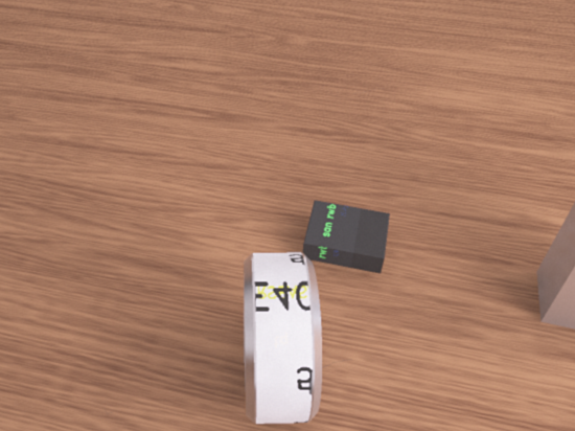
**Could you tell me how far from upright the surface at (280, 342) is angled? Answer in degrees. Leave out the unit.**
53

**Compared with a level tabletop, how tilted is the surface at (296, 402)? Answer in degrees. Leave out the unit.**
77

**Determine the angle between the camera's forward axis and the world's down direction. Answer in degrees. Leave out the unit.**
44

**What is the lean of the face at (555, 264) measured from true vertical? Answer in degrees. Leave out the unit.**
0

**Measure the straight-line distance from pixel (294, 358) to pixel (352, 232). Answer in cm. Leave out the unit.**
14.5

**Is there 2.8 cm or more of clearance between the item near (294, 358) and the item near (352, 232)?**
Yes.

